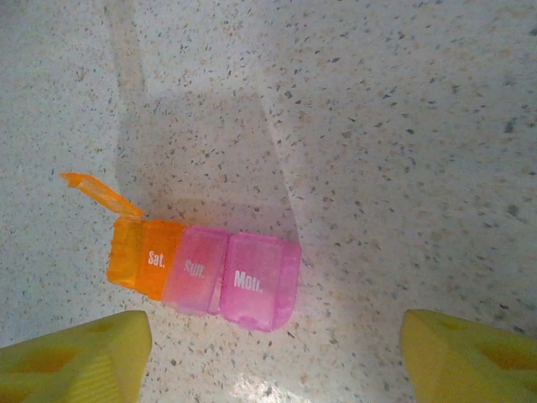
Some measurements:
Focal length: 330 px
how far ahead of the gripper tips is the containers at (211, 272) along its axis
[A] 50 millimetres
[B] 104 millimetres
[A]
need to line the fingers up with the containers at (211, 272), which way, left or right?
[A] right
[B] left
[B]
